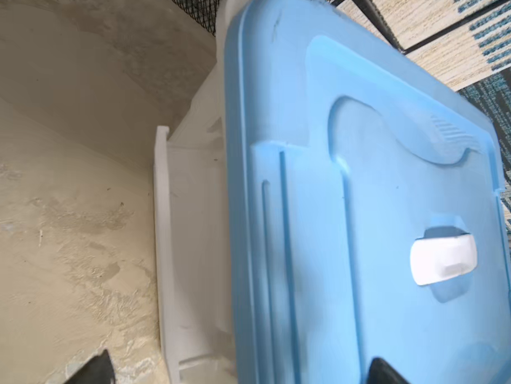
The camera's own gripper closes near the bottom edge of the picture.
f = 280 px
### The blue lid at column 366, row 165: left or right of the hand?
Right, I think.

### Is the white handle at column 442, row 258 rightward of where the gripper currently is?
yes

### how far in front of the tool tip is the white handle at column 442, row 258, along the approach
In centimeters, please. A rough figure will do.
The white handle at column 442, row 258: 9 centimeters.

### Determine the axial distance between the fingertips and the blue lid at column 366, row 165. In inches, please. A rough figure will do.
3 inches along the approach axis.

